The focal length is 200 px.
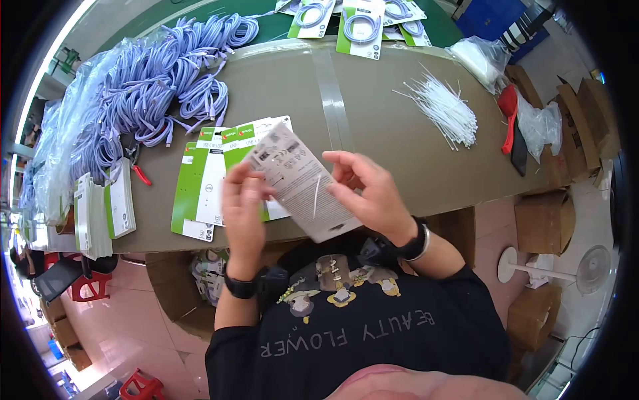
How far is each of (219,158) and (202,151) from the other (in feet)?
0.142

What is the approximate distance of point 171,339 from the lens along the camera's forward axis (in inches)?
40.42

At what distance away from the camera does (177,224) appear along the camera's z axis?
327 mm

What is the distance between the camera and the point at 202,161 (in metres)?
0.335

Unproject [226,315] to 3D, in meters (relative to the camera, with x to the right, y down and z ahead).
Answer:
(-0.146, 0.187, 0.281)

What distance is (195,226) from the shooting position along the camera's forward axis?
327 mm

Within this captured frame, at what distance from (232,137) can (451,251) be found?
0.431 metres

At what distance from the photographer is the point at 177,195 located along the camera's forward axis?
330mm

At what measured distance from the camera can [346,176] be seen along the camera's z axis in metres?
0.270

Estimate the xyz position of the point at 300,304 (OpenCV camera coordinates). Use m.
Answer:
(-0.018, 0.135, 0.250)

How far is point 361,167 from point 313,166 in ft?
0.198

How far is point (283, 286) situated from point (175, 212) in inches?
9.82

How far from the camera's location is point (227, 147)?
1.109 ft

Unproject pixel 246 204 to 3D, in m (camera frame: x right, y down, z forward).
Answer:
(-0.083, 0.001, 0.238)

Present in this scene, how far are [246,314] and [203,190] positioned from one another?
0.227 meters

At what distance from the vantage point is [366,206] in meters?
0.229

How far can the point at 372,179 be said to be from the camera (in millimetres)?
222
